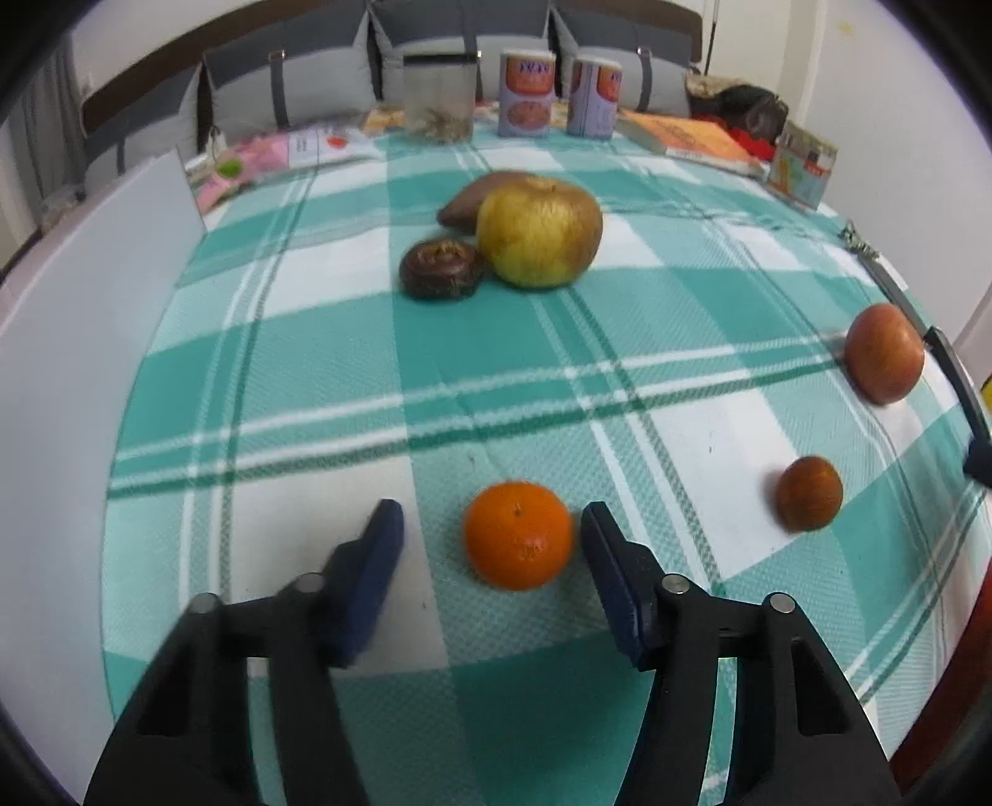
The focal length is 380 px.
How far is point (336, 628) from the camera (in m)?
0.06
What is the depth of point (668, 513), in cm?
12.5
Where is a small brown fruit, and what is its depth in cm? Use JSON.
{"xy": [810, 493], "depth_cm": 10.6}
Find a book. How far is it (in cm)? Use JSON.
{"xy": [689, 138], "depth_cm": 39.6}
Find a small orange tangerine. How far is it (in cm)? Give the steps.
Position in the image: (518, 535)
Opposite edges: (463, 542), (575, 529)
Apparent span = sqrt((575 - 463)**2 + (542 - 529)**2) = 113 px
Physical span ~ 3.2 cm
Depth = focal length * physical span / apparent span = 380 * 3.2 / 113 = 10.8 cm
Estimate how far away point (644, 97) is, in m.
0.92
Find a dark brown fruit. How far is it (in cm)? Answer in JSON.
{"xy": [442, 270], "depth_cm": 17.7}
